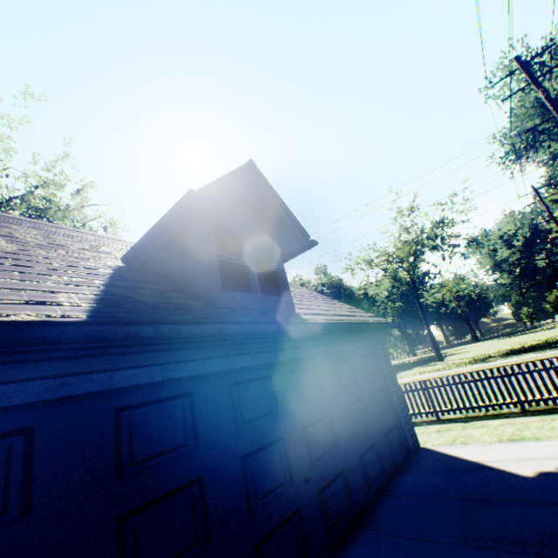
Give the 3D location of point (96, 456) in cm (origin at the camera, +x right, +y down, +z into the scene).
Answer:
(-166, 161, 253)

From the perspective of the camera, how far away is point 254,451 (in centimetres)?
378

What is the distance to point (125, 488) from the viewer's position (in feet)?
8.53

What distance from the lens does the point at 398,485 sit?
227 inches

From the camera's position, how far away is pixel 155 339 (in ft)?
9.72

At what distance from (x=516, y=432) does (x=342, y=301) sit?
2389 inches

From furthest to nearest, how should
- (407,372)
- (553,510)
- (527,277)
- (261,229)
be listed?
(527,277)
(407,372)
(261,229)
(553,510)

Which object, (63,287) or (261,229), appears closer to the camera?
(63,287)

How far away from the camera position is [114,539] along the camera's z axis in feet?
7.90

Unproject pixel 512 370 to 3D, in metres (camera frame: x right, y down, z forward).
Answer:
(7.43, 2.90, 8.89)

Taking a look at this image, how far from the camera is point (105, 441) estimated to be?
2621 millimetres

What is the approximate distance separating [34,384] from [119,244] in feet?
20.9

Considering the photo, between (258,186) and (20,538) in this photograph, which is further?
(258,186)

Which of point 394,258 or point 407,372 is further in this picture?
point 394,258

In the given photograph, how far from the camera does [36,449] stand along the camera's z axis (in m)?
2.27

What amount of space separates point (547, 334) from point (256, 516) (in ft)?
167

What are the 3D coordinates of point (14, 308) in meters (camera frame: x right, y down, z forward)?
(-2.31, 0.25, 2.43)

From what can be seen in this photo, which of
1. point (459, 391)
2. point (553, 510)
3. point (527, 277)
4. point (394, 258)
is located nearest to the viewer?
point (553, 510)

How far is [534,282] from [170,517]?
91.4 meters

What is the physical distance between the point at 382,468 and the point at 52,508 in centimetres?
591

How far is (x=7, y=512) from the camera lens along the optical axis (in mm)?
2037

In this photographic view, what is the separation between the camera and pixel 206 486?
314 centimetres

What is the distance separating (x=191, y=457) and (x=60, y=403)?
1.47m
